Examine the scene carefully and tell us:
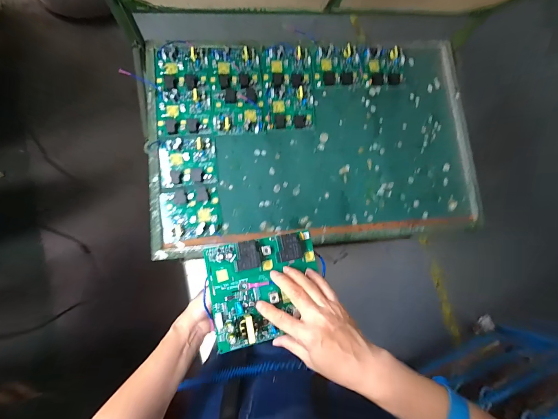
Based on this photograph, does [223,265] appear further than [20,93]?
No

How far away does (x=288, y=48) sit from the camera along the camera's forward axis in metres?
0.716

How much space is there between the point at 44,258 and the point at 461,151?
1.415 meters

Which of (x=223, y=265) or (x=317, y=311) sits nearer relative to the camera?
(x=317, y=311)

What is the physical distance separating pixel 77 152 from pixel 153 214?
3.019 feet

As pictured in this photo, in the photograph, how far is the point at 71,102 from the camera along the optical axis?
1.247 meters

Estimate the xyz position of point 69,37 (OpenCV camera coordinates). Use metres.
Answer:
(-0.912, -0.749, 1.187)

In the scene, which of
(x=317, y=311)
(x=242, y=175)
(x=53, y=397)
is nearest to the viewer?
(x=317, y=311)

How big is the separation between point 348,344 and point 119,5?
0.734 meters

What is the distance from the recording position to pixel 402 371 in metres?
0.271

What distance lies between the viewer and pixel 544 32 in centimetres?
153.5

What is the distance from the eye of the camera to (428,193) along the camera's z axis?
2.388 ft

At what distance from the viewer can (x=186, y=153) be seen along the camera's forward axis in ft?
2.158

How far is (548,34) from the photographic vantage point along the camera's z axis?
1518 mm

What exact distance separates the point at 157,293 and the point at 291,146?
2.519ft

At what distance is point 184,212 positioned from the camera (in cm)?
63.8

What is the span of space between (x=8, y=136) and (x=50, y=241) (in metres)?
0.534

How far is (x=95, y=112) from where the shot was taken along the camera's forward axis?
1.292 metres

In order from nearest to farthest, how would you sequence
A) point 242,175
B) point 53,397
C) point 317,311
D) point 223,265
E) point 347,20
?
point 317,311, point 223,265, point 242,175, point 53,397, point 347,20

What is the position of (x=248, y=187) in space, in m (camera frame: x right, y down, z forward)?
(-0.076, -0.054, 0.674)

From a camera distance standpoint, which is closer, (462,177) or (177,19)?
(462,177)

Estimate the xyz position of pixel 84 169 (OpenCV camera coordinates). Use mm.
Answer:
(-857, -177, 1205)

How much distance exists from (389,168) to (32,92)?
146.8 cm
